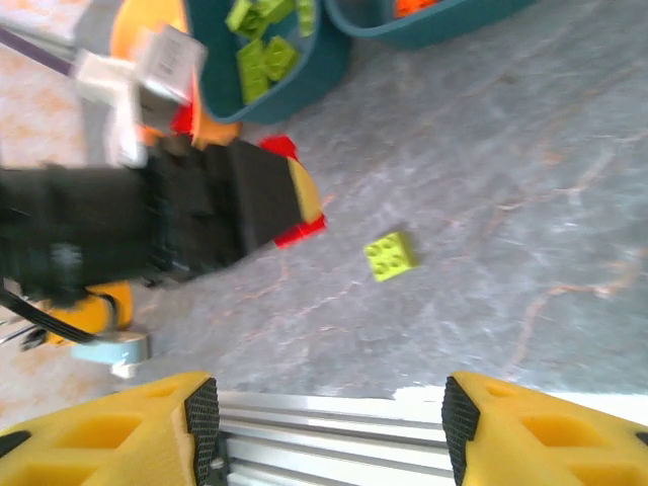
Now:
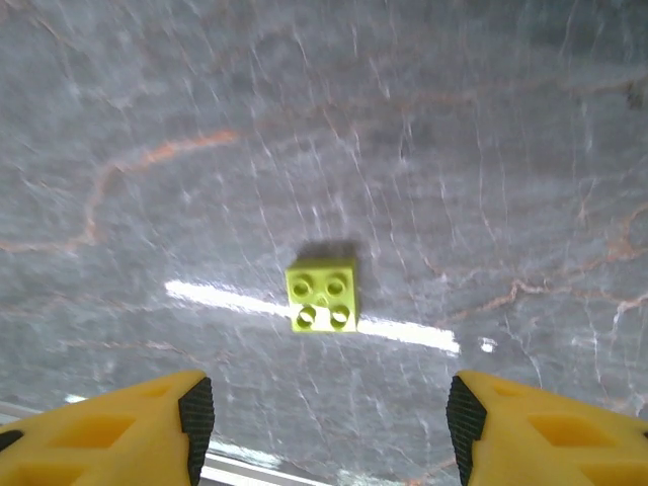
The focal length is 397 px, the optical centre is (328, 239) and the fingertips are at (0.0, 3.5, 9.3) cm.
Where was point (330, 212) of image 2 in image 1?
[384, 213]
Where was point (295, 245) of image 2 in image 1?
[373, 237]
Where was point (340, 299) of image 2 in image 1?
[393, 251]
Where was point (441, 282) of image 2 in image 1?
[456, 226]
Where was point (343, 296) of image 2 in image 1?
[394, 249]
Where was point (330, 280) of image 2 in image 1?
[385, 243]
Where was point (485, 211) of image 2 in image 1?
[461, 174]
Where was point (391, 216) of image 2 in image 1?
[414, 201]
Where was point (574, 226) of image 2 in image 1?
[513, 158]
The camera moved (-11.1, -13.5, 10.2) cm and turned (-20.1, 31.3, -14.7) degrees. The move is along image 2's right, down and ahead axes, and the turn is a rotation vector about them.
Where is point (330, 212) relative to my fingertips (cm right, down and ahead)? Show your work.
Match in image 1: (384, 213)
Lens distortion: small
Without the rotation = (384, 213) rotated by (20.1, -31.3, 14.7) degrees = (179, 40)
Disparity in y = 40 - 212 = -172 px
Pixels from centre = 40 - 239 = -199 px
Depth = (focal length * move down - pixels from centre * move ahead) / disparity = (397 * (-13.5) - (-199) * 10.2) / (-172) = (-5359.5 - (-2029.8)) / (-172) = -3329.7 / (-172) = 19.4 cm
Right of the camera = (x - centre x) * depth / focal length = (330 - 328) * 19.4 / 397 = 0.1 cm
Down from the camera = (y - centre y) * depth / focal length = (212 - 239) * 19.4 / 397 = -1.3 cm
From the fingertips = (right, down, depth) - fingertips = (0.1, -1.3, 19.4) - (0.0, 3.5, 9.3) = (0.1, -4.8, 10.1) cm
Would the fingertips close on that exact spot? no
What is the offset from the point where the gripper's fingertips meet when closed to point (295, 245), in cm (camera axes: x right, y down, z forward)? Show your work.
Match in image 1: (373, 237)
Lens distortion: small
Without the rotation = (373, 237) rotated by (20.1, -31.3, 14.7) degrees = (159, 64)
Disparity in y = 64 - 245 = -181 px
Pixels from centre = 64 - 239 = -175 px
Depth = (focal length * move down - pixels from centre * move ahead) / disparity = (397 * (-13.5) - (-175) * 10.2) / (-181) = (-5359.5 - (-1785)) / (-181) = -3574.5 / (-181) = 19.7 cm
Right of the camera = (x - centre x) * depth / focal length = (295 - 328) * 19.7 / 397 = -1.6 cm
Down from the camera = (y - centre y) * depth / focal length = (245 - 239) * 19.7 / 397 = 0.3 cm
From the fingertips = (right, down, depth) - fingertips = (-1.6, 0.3, 19.7) - (0.0, 3.5, 9.3) = (-1.6, -3.2, 10.4) cm
Would the fingertips close on that exact spot? no
